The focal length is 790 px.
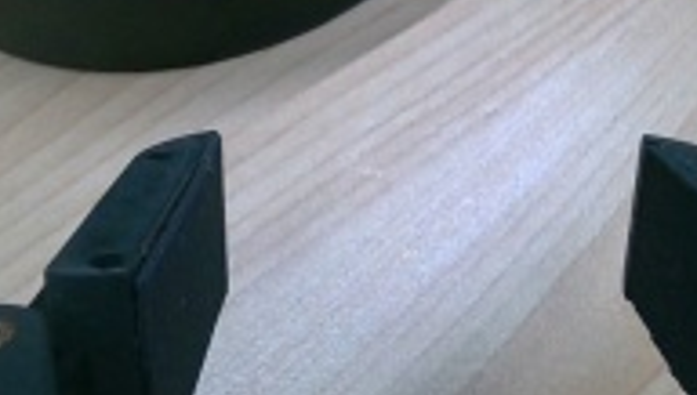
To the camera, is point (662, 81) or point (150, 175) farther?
point (662, 81)

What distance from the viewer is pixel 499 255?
14.9cm

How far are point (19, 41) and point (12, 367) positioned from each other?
0.441 feet

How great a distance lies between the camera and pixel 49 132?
17.4cm

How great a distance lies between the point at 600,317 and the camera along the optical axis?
14.1 cm

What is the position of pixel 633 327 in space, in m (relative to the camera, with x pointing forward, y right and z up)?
(0.140, 0.050, -0.023)

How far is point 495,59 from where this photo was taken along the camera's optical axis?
0.18 meters

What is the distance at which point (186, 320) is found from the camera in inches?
3.39

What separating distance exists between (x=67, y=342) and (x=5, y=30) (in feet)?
0.43

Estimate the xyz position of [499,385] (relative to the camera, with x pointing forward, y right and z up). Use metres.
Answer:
(0.136, 0.026, -0.032)

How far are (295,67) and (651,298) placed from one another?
0.345ft

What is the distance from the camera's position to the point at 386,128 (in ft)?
0.55

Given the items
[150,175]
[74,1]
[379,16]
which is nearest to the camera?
[150,175]

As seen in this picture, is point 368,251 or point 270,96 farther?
point 270,96

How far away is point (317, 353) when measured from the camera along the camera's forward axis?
14.1 centimetres

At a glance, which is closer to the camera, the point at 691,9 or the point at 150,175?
the point at 150,175

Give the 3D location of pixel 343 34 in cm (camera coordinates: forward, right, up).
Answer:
(18.4, -0.1, 3.9)

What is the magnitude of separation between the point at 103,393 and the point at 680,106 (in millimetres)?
136

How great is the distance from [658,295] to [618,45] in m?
0.10

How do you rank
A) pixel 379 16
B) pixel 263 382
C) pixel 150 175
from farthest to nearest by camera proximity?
pixel 379 16 > pixel 263 382 > pixel 150 175

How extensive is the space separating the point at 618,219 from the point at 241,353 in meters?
0.07

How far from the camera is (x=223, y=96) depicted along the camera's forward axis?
0.18 m

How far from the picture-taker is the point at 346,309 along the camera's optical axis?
0.14 metres
